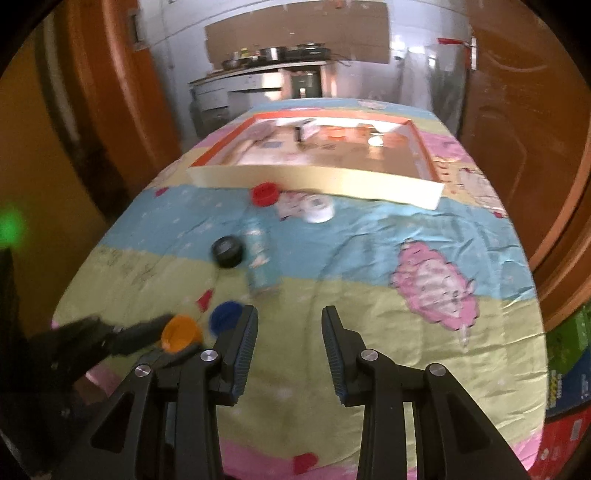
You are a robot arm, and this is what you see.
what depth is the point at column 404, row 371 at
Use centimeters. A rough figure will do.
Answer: 7 centimeters.
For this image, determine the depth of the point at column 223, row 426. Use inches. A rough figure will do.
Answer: 4 inches.
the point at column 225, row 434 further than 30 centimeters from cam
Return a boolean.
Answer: False
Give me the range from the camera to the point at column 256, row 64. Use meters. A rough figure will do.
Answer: 1.30 meters.
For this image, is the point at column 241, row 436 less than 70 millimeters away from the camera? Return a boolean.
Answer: False
